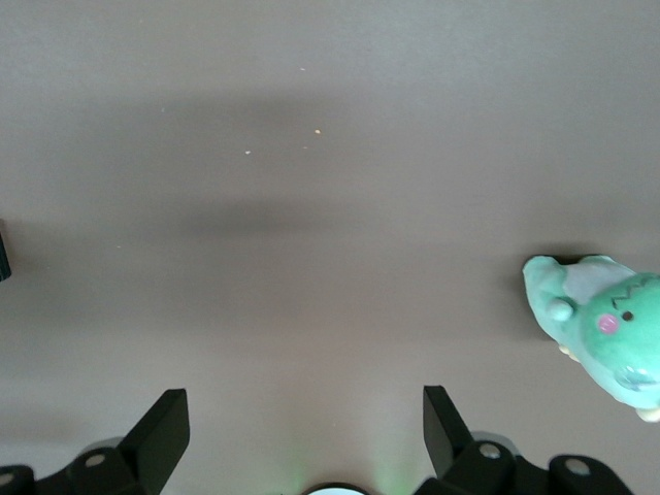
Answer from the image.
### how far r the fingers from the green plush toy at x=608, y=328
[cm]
31 cm

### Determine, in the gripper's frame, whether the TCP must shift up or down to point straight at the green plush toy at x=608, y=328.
down

